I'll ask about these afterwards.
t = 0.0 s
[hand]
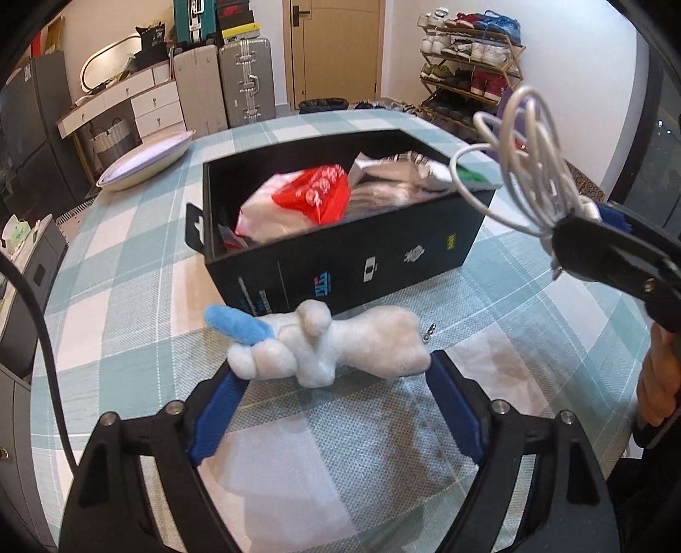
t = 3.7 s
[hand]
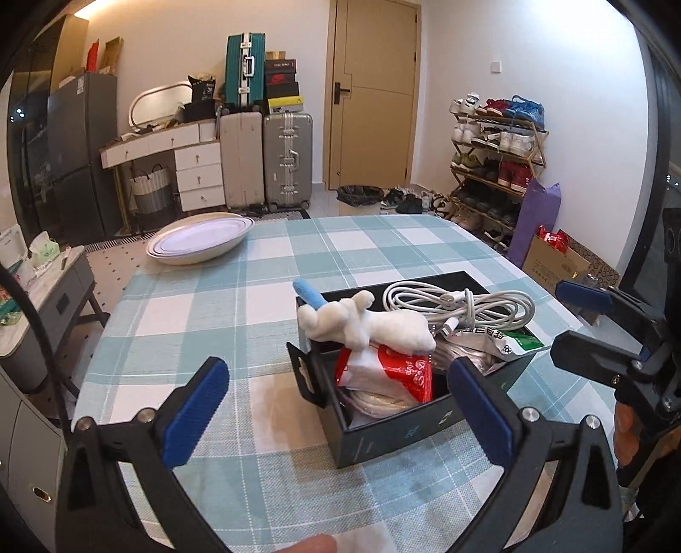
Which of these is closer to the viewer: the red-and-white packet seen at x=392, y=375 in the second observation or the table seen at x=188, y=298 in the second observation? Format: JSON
{"result": "red-and-white packet"}
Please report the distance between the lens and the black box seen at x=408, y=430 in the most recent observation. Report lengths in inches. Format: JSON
{"result_in": 5.7}
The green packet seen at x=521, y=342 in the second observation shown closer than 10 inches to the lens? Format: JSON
{"result": true}
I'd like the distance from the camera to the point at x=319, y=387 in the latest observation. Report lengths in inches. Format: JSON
{"result_in": 6.3}
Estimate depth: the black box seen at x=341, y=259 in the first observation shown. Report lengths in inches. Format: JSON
{"result_in": 5.2}
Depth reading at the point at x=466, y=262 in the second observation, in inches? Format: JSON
{"result_in": 17.0}
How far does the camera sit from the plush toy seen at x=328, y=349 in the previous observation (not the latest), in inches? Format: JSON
{"result_in": 4.1}
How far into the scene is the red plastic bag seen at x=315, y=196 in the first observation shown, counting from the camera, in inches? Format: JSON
{"result_in": 4.8}
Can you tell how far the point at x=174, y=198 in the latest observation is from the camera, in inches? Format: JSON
{"result_in": 66.2}
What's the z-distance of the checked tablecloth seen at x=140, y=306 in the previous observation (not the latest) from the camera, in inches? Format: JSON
{"result_in": 6.6}
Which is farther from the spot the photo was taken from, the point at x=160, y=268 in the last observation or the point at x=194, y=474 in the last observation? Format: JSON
{"result": "point at x=160, y=268 in the last observation"}
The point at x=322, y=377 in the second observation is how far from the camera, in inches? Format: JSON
{"result_in": 5.7}
